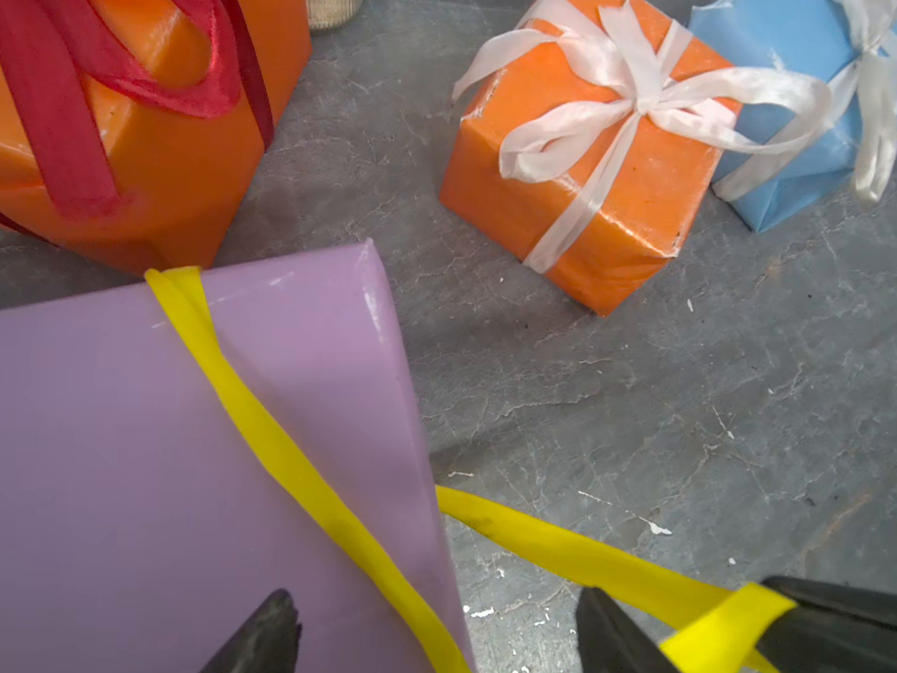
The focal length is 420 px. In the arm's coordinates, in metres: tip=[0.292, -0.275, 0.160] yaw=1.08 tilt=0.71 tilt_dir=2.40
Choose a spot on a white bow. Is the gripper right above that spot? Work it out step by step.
White bow: pixel (612, 59)
Where the gripper would land: (421, 584)
Error right in the image ≈ 0.111 m
Error up in the image ≈ 0.225 m
Image right, in the arm's axes = (cos(yaw), sin(yaw)) = (cos(1.08), sin(1.08)) = (0.471, 0.882)
Image up, in the arm's axes = (-sin(yaw), cos(yaw)) = (-0.882, 0.471)
Move = error right * image right + error up * image up = 0.111 * (0.471, 0.882) + 0.225 * (-0.882, 0.471) = (-0.146, 0.204) m
Goal = tip + move = (0.292, -0.275) + (-0.146, 0.204) = (0.146, -0.071) m
Distance to move = sqrt((-0.146)^2 + 0.204^2) = 0.251 m
Lined up (within 0.02 m)? 0.251 >= 0.02, so no
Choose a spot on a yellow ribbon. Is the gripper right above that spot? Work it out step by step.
Yellow ribbon: pixel (721, 619)
Where the gripper would land: (421, 584)
Error right in the image ≈ 0.063 m
Error up in the image ≈ -0.004 m
Image right, in the arm's axes = (cos(yaw), sin(yaw)) = (cos(1.08), sin(1.08)) = (0.471, 0.882)
Image up, in the arm's axes = (-sin(yaw), cos(yaw)) = (-0.882, 0.471)
Move = error right * image right + error up * image up = 0.063 * (0.471, 0.882) + (-0.004) * (-0.882, 0.471) = (0.033, 0.054) m
Goal = tip + move = (0.292, -0.275) + (0.033, 0.054) = (0.325, -0.221) m
Distance to move = sqrt(0.033^2 + 0.054^2) = 0.063 m
Lined up (within 0.02 m)? 0.063 >= 0.02, so no
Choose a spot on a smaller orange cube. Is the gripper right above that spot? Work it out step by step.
Smaller orange cube: pixel (633, 238)
Where the gripper would land: (421, 584)
Error right in the image ≈ 0.121 m
Error up in the image ≈ 0.135 m
Image right, in the arm's axes = (cos(yaw), sin(yaw)) = (cos(1.08), sin(1.08)) = (0.471, 0.882)
Image up, in the arm's axes = (-sin(yaw), cos(yaw)) = (-0.882, 0.471)
Move = error right * image right + error up * image up = 0.121 * (0.471, 0.882) + 0.135 * (-0.882, 0.471) = (-0.062, 0.170) m
Goal = tip + move = (0.292, -0.275) + (-0.062, 0.170) = (0.230, -0.105) m
Distance to move = sqrt((-0.062)^2 + 0.170^2) = 0.181 m
Lined up (within 0.02 m)? 0.181 >= 0.02, so no
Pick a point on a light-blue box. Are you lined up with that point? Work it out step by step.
Light-blue box: pixel (771, 26)
Where the gripper would land: (421, 584)
Error right in the image ≈ 0.228 m
Error up in the image ≈ 0.276 m
Image right, in the arm's axes = (cos(yaw), sin(yaw)) = (cos(1.08), sin(1.08)) = (0.471, 0.882)
Image up, in the arm's axes = (-sin(yaw), cos(yaw)) = (-0.882, 0.471)
Move = error right * image right + error up * image up = 0.228 * (0.471, 0.882) + 0.276 * (-0.882, 0.471) = (-0.136, 0.331) m
Goal = tip + move = (0.292, -0.275) + (-0.136, 0.331) = (0.156, 0.056) m
Distance to move = sqrt((-0.136)^2 + 0.331^2) = 0.358 m
Lined up (within 0.02 m)? 0.358 >= 0.02, so no
